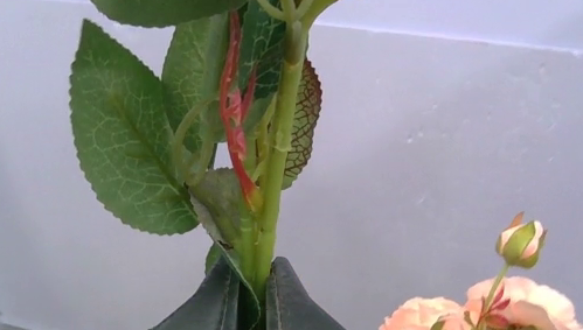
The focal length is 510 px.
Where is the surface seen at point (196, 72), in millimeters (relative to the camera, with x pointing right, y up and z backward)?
(-22, 21, -116)

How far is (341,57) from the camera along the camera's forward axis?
615mm

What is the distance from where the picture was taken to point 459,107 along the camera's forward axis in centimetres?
60.3

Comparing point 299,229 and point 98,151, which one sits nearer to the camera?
point 98,151

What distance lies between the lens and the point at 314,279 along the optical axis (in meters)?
0.726

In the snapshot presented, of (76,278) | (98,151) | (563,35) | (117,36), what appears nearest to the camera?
(98,151)

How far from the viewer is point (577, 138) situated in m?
0.585

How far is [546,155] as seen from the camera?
0.598 metres

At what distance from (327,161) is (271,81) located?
551 millimetres

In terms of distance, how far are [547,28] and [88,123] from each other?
558mm

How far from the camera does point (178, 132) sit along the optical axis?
0.380 feet

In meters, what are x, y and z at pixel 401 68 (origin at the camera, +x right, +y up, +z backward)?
(0.126, 0.111, -0.604)

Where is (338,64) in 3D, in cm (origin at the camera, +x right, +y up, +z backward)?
(5.5, 11.8, -61.9)

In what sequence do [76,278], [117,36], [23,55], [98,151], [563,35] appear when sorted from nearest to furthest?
1. [98,151]
2. [563,35]
3. [117,36]
4. [23,55]
5. [76,278]

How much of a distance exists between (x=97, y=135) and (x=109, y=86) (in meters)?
0.011

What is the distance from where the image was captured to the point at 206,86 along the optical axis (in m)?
0.113

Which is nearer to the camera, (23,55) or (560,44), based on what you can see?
(560,44)

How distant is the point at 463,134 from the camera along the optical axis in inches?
24.10

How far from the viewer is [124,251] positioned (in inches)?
31.14

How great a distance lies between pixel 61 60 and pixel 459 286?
0.629m

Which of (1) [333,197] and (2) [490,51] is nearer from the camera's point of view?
(2) [490,51]

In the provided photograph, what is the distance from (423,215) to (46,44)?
0.564 metres

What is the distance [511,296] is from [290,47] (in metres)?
0.275
